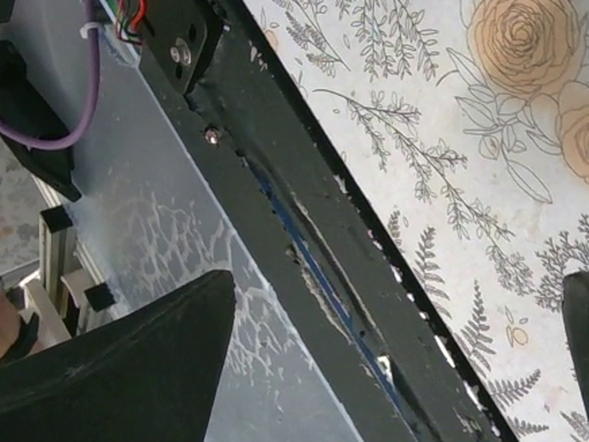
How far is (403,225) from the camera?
0.254 metres

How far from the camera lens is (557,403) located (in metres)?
0.220

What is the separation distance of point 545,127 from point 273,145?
165 mm

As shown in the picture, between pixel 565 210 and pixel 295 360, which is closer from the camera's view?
pixel 565 210

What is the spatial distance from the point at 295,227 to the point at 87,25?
0.749 ft

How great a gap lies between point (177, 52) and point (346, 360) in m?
0.195

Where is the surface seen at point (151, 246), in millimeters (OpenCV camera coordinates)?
(-119, 22, 533)

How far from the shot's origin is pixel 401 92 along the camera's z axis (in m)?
0.223

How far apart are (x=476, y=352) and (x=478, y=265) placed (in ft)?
0.152

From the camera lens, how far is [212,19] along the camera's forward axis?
0.305 metres

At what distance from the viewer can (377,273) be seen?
0.932 ft

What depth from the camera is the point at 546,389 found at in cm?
22.1

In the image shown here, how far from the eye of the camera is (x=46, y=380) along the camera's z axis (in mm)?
86

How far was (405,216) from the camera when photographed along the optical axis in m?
0.250

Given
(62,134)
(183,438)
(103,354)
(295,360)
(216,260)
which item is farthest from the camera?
(62,134)

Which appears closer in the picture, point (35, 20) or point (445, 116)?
point (445, 116)

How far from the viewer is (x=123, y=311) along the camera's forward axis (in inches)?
27.85

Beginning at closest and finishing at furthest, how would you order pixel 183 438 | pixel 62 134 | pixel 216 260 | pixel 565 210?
pixel 183 438 → pixel 565 210 → pixel 216 260 → pixel 62 134

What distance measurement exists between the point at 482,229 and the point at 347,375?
0.517ft

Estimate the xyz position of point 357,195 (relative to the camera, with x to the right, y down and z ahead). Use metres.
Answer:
(0.030, -0.012, 0.275)

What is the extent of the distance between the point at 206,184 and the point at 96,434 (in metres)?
0.310

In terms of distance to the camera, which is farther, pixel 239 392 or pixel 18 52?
pixel 18 52

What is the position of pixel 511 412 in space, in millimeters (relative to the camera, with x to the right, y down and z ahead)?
(94, 84, 244)
